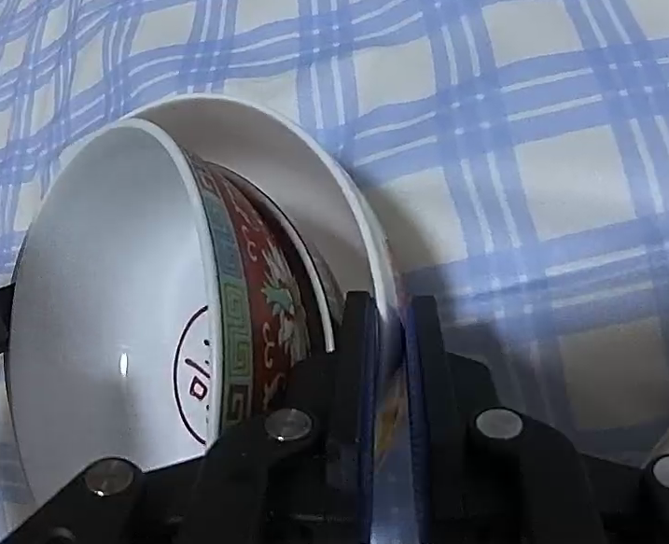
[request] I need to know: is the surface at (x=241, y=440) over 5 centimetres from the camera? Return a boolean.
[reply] True
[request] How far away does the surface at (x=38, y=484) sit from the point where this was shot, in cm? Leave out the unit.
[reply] 15.4
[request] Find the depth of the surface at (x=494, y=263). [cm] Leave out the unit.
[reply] 15.6
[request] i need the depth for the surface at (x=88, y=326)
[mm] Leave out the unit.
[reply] 173
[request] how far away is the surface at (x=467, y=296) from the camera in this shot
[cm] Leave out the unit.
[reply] 15.8
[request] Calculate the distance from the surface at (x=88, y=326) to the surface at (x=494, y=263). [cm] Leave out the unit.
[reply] 12.6
